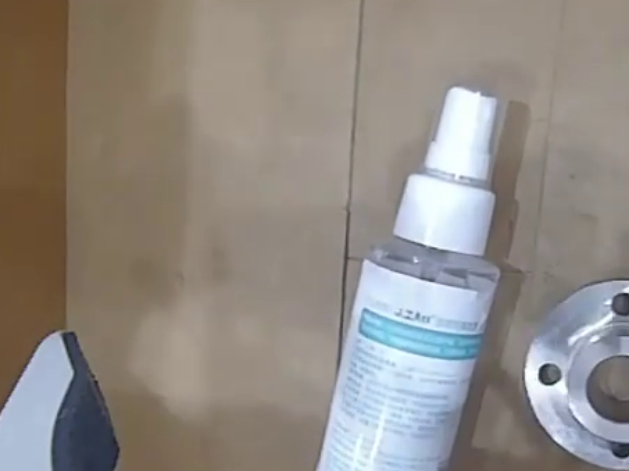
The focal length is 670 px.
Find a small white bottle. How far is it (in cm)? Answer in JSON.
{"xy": [425, 288], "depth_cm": 17.6}
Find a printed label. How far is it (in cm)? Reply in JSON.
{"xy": [413, 343], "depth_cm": 17.9}
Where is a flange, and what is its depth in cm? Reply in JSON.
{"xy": [622, 364], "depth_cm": 17.6}
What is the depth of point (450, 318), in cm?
17.8
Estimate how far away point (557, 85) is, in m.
0.188
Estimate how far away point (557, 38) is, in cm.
18.6
